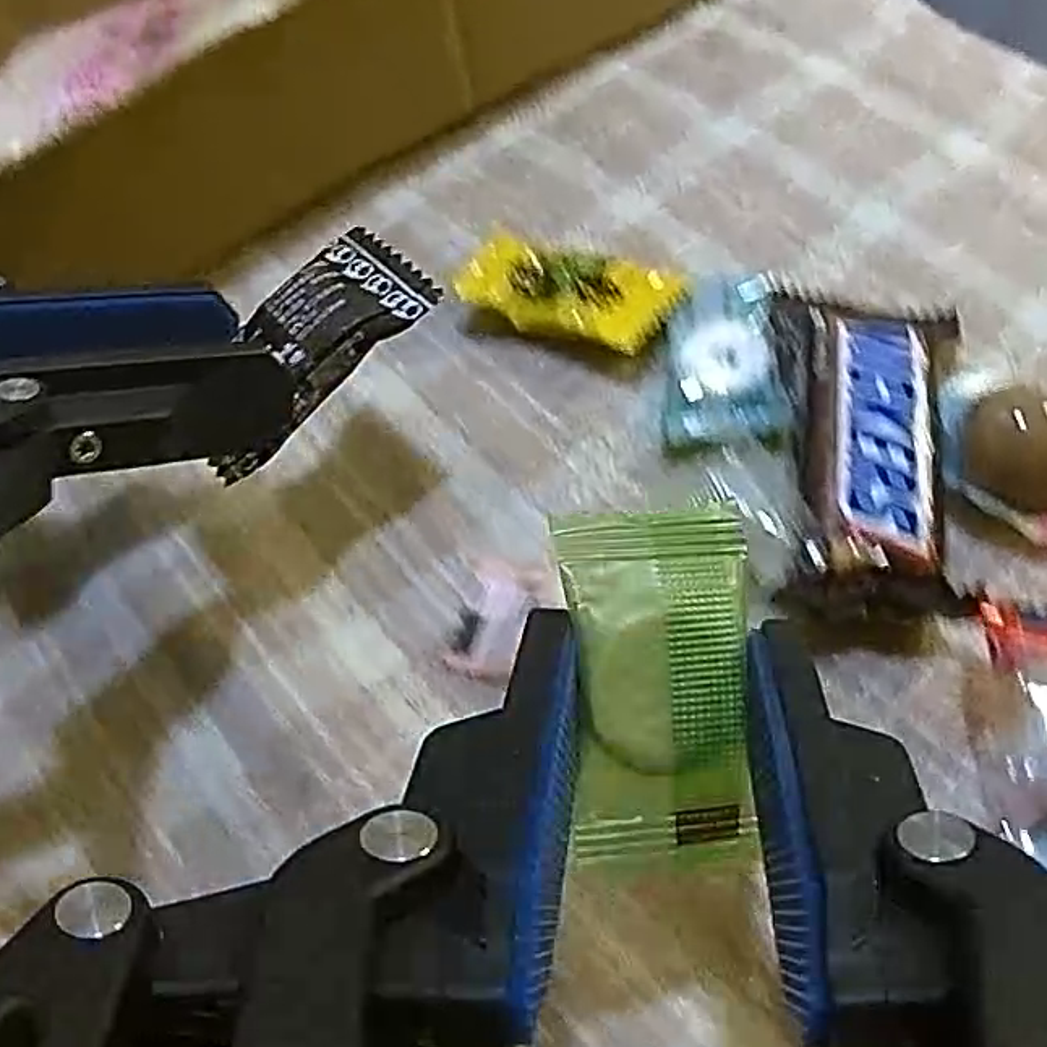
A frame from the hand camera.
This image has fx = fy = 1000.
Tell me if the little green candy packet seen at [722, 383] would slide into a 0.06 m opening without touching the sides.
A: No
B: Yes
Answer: B
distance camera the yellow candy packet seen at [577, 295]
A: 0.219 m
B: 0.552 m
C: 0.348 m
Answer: A
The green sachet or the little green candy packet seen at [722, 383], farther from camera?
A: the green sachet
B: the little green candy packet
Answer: B
